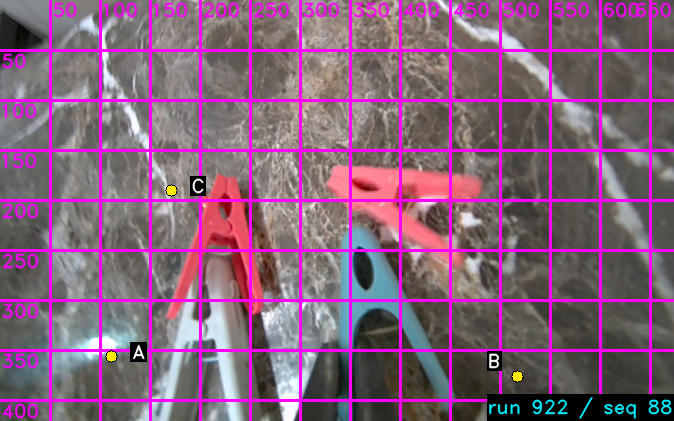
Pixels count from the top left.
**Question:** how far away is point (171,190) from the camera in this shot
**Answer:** I'd say 14.6 cm.

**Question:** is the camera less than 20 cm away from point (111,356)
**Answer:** Yep.

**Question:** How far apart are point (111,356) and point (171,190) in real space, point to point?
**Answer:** I'd say 7.3 cm.

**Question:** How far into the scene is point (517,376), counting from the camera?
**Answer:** 9.1 cm.

